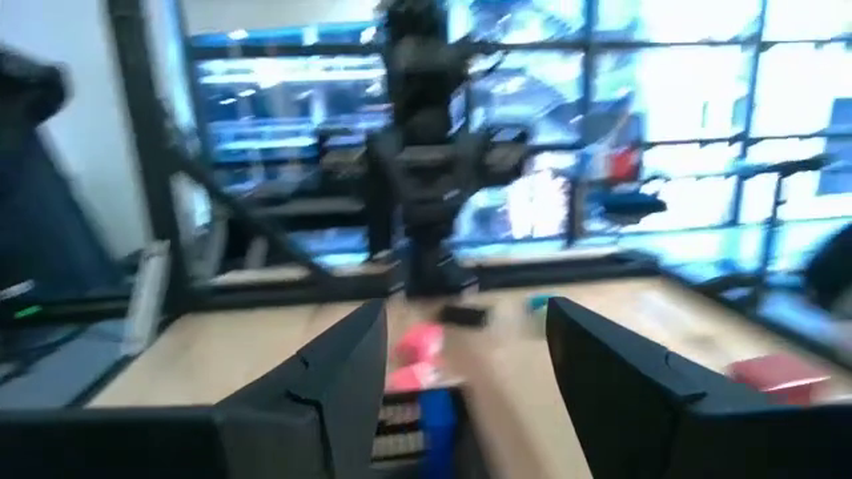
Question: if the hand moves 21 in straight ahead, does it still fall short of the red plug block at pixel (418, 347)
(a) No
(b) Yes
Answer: a

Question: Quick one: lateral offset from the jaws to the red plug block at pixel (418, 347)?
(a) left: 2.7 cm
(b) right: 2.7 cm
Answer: a

